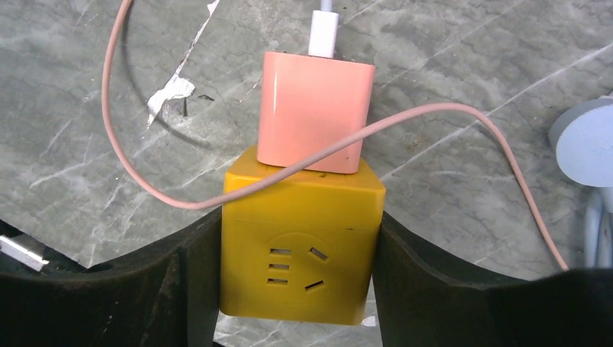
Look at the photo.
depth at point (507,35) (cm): 14.9
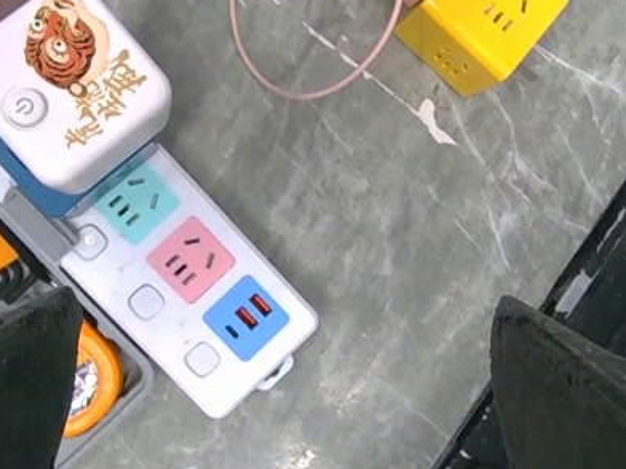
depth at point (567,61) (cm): 42.3
